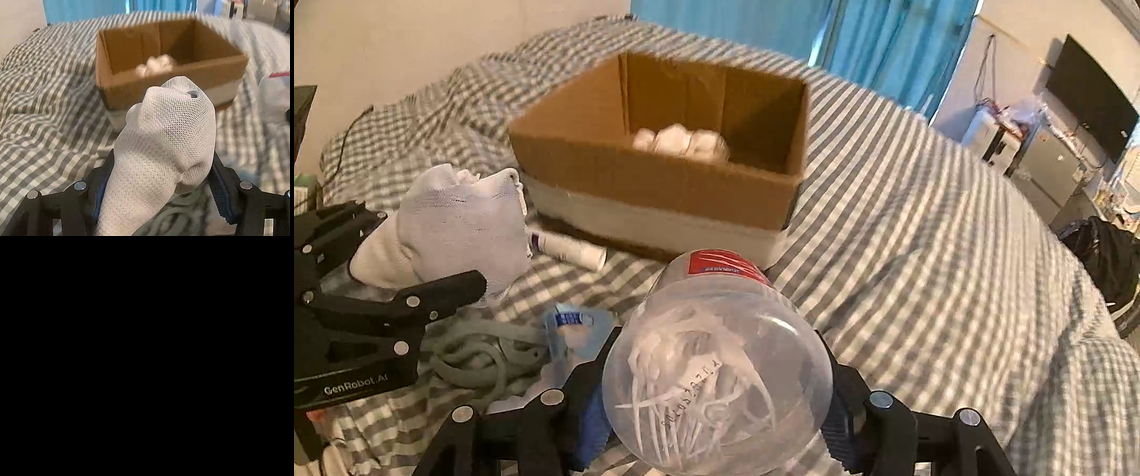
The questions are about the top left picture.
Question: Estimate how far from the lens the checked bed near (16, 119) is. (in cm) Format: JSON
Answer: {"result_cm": 24.5}

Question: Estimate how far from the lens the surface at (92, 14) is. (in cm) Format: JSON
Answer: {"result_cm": 113.4}

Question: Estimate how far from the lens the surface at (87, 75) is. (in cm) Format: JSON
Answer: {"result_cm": 34.5}

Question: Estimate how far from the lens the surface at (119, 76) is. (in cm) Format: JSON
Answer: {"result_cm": 34.5}

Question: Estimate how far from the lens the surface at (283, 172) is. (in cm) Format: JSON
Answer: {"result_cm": 17.2}

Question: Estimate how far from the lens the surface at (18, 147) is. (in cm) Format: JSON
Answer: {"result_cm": 18.7}

